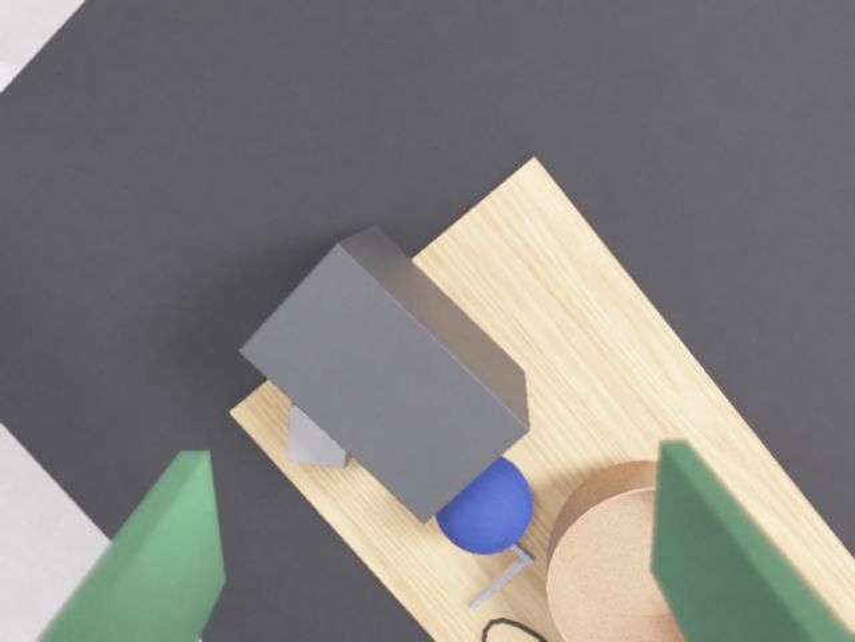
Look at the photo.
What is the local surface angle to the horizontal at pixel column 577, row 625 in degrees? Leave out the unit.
83

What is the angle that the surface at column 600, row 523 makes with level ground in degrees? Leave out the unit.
0

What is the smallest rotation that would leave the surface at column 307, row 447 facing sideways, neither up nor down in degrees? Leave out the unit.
90

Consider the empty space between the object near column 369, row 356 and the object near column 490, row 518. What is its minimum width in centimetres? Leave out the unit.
0.4

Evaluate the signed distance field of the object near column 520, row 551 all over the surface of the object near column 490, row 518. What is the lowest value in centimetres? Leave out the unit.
1.7

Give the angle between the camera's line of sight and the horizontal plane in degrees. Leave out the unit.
75

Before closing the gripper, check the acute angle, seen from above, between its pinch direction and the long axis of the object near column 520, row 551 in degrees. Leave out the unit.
46

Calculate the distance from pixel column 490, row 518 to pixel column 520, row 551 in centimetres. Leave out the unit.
7.3

